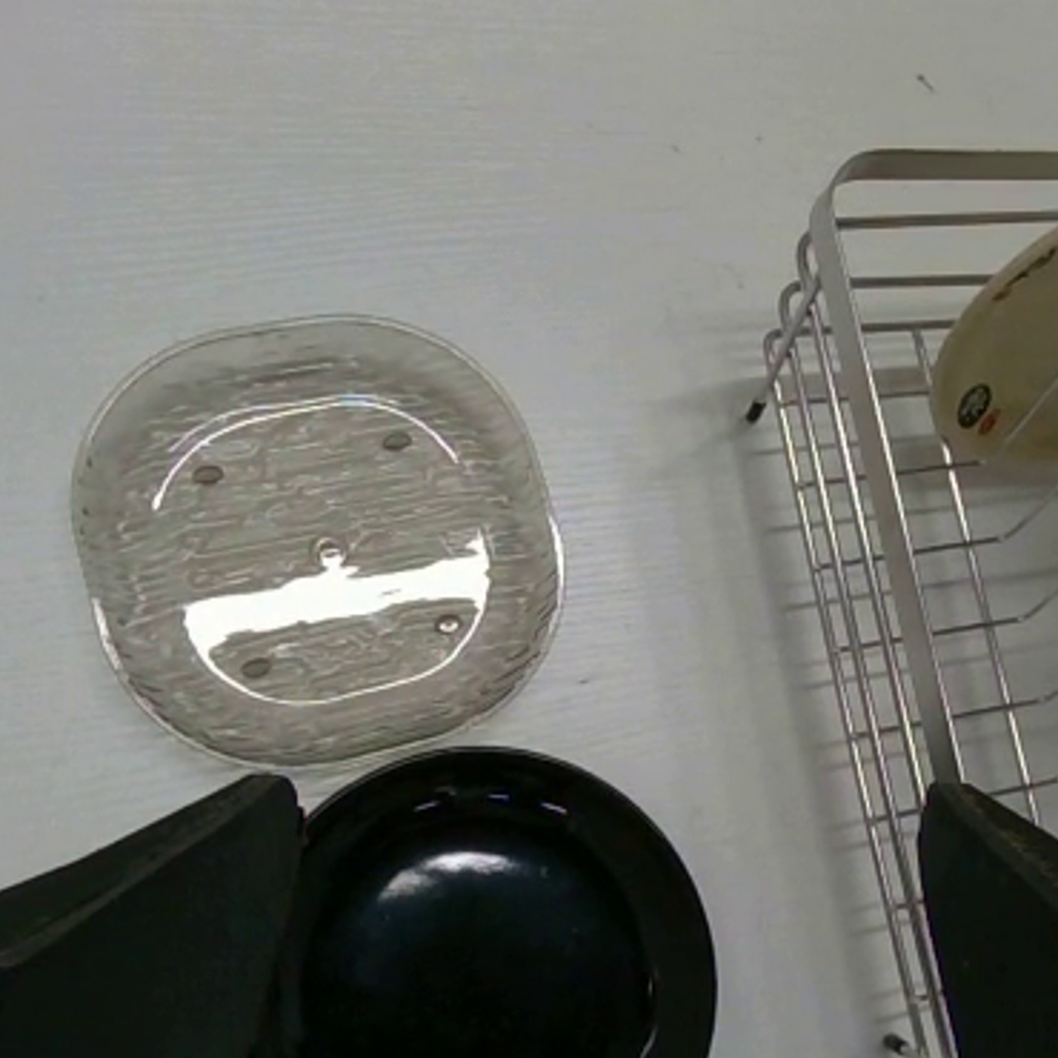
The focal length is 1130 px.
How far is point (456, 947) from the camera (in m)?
0.350
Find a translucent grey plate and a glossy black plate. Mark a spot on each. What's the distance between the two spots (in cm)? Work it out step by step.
Translucent grey plate: at (315, 527), depth ≈ 37.1 cm
Glossy black plate: at (481, 1053), depth ≈ 34.6 cm
Offset in the image plane ≈ 17.6 cm
Depth offset = 37.1 - 34.6 = 2.5 cm
Straight-line distance = √(offset in the image plane² + depth offset²) = √(17.6² + 2.5²) = 17.8 cm
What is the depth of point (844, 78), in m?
0.468
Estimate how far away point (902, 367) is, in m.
0.446
